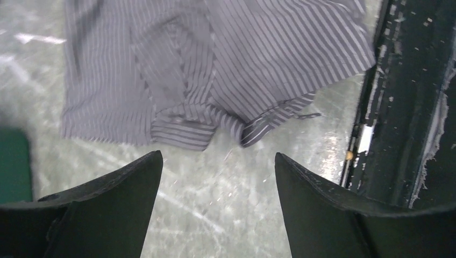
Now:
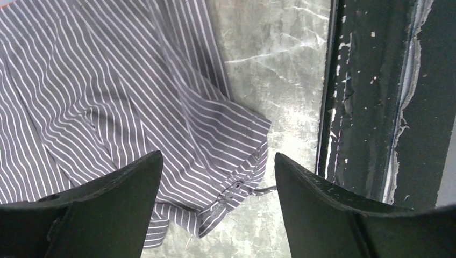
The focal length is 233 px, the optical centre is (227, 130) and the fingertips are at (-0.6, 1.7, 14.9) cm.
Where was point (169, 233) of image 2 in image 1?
[212, 143]
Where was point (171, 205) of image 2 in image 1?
[224, 111]
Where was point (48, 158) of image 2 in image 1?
[130, 58]
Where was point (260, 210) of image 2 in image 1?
[299, 136]
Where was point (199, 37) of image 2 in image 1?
out of view
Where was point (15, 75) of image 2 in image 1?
out of view
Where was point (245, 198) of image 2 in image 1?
[287, 120]
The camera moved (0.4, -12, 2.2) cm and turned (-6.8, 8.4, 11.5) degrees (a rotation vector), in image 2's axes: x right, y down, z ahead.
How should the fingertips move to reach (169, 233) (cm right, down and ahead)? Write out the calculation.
Same point in image 1: (212, 143)
Lens distortion: small
Corrected for the turn = (212, 143) rotated by (6.8, -8.4, -11.5) degrees = (178, 122)
Shift in y = 122 - 233 = -111 px
Pixels from centre = 122 - 130 = -8 px
Depth = (focal length * move down - pixels from centre * move ahead) / shift = (233 * (-12) - (-8) * 2.2) / (-111) = (-2796 - (-17.6)) / (-111) = -2778.4 / (-111) = 25.0 cm
Right of the camera ~ -6.3 cm
Down from the camera ~ 11.2 cm
From the fingertips = (right, down, depth) - fingertips = (-6.3, 11.2, 25.0) - (-0.6, 1.7, 14.9) = (-5.7, 9.5, 10.1) cm
Between the fingers? no
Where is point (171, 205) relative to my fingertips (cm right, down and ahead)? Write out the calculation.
Same point in image 1: (224, 111)
Lens distortion: small
Corrected for the turn = (224, 111) rotated by (6.8, -8.4, -11.5) degrees = (183, 87)
Shift in y = 87 - 205 = -118 px
Pixels from centre = 87 - 130 = -43 px
Depth = (focal length * move down - pixels from centre * move ahead) / shift = (233 * (-12) - (-43) * 2.2) / (-118) = (-2796 - (-94.6)) / (-118) = -2701.4 / (-118) = 22.9 cm
Right of the camera = (x - centre x) * depth / focal length = (171 - 227) * 22.9 / 233 = -5.5 cm
Down from the camera = (y - centre y) * depth / focal length = (205 - 130) * 22.9 / 233 = 7.4 cm
From the fingertips = (right, down, depth) - fingertips = (-5.5, 7.4, 22.9) - (-0.6, 1.7, 14.9) = (-4.9, 5.7, 8.0) cm
Between the fingers? no
